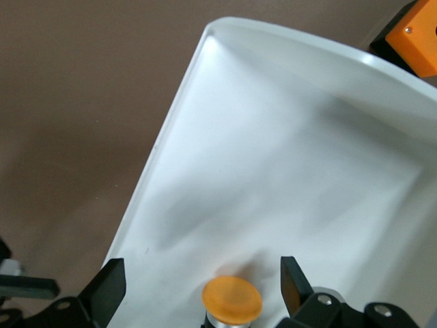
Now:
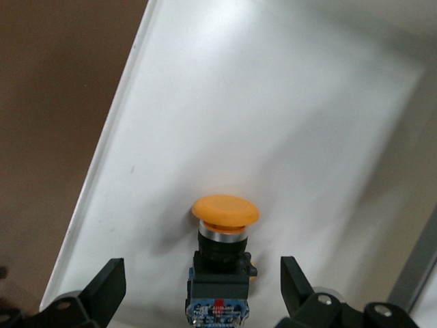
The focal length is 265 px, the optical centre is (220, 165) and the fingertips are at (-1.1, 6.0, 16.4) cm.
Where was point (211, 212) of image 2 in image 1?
[218, 306]
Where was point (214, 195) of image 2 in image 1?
[220, 276]
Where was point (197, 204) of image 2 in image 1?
[206, 293]
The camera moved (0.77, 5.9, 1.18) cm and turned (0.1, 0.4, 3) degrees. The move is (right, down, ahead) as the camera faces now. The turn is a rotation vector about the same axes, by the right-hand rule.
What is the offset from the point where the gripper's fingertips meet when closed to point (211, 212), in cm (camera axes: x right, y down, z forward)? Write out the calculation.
Match in image 1: (218, 306)
Lens distortion: small
Corrected for the turn = (218, 306) rotated by (-0.1, -0.4, -3) degrees = (224, 307)
Shift in y = 307 - 212 = 95 px
Pixels from centre = 307 - 165 = 142 px
Depth = (focal length * move down - pixels from centre * move ahead) / shift = (265 * 5.9 - 142 * 1.18) / 95 = (1563.5 - 167.56) / 95 = 1395.94 / 95 = 14.7 cm
Right of the camera = (x - centre x) * depth / focal length = (211 - 220) * 14.7 / 265 = -0.5 cm
Down from the camera = (y - centre y) * depth / focal length = (212 - 165) * 14.7 / 265 = 2.6 cm
From the fingertips = (right, down, depth) - fingertips = (-0.5, 2.6, 14.7) - (-1.1, 6.0, 16.4) = (0.6, -3.4, -1.7) cm
Between the fingers? no
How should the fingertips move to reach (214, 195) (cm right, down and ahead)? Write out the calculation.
Match in image 1: (220, 276)
Lens distortion: small
Corrected for the turn = (220, 276) rotated by (-0.1, -0.4, -3) degrees = (224, 276)
Shift in y = 276 - 195 = 81 px
Pixels from centre = 276 - 165 = 111 px
Depth = (focal length * move down - pixels from centre * move ahead) / shift = (265 * 5.9 - 111 * 1.18) / 81 = (1563.5 - 130.98) / 81 = 1432.52 / 81 = 17.7 cm
Right of the camera = (x - centre x) * depth / focal length = (214 - 220) * 17.7 / 265 = -0.4 cm
Down from the camera = (y - centre y) * depth / focal length = (195 - 165) * 17.7 / 265 = 2.0 cm
From the fingertips = (right, down, depth) - fingertips = (-0.4, 2.0, 17.7) - (-1.1, 6.0, 16.4) = (0.7, -4.0, 1.3) cm
Between the fingers? no
